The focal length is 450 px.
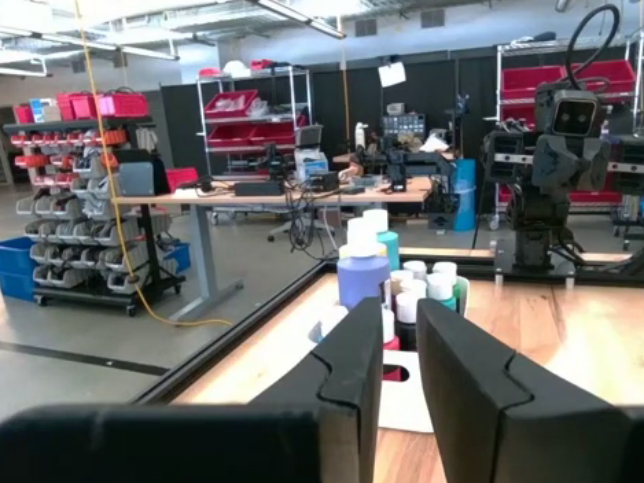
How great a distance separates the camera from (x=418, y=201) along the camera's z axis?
207.4cm

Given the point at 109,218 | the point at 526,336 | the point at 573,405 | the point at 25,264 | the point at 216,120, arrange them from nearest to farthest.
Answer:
the point at 573,405 < the point at 526,336 < the point at 109,218 < the point at 25,264 < the point at 216,120

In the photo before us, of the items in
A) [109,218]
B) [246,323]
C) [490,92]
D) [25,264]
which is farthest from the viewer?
[490,92]

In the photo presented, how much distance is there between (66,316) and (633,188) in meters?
3.425

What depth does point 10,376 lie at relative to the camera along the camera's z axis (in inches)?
94.62

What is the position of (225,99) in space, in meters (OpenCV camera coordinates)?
(-1.100, -1.648, 5.271)

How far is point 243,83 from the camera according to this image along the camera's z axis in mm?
5316

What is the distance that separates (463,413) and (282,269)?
147.77 inches

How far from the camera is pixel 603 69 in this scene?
3.672 m

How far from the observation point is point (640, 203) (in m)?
3.606

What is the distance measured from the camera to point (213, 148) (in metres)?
5.392

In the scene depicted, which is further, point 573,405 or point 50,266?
point 50,266

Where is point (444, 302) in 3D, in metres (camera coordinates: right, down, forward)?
(0.131, 0.065, 0.464)

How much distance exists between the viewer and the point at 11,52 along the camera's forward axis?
17.656 feet

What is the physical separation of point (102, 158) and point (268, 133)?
8.392ft

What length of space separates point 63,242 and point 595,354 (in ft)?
10.956

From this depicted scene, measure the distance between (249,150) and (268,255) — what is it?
154.0 centimetres

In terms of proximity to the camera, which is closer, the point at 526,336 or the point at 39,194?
the point at 526,336

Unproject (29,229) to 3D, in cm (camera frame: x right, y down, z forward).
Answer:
(-203.4, -8.1, 327.4)

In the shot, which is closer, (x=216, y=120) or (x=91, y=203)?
(x=91, y=203)

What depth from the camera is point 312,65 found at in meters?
5.024

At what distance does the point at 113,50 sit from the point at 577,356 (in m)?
6.182

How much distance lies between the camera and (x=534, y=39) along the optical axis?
4176 mm
